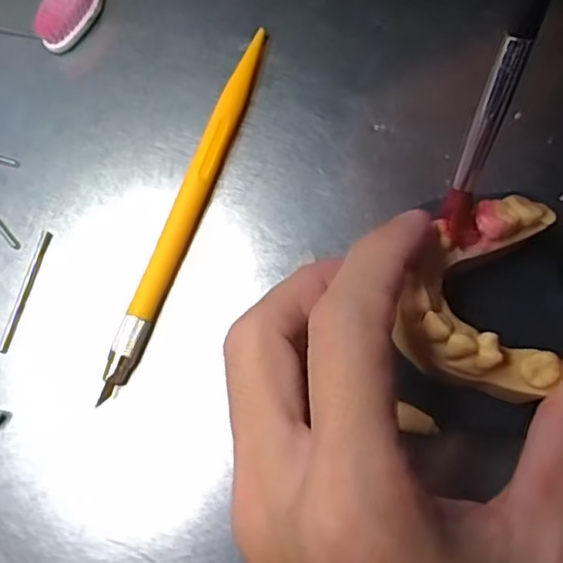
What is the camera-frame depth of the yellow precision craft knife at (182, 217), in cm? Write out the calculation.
Edge pixels: (265, 31), (103, 403)
Real size across the view ≈ 13.9 cm
Apparent size = sqrt((265 - 103)^2 + (403 - 31)^2) = 406 px
Focal length ≈ 610 px
Distance from the camera = focal length * real size / apparent size = 610 * 13.9 / 406 = 20.9 cm
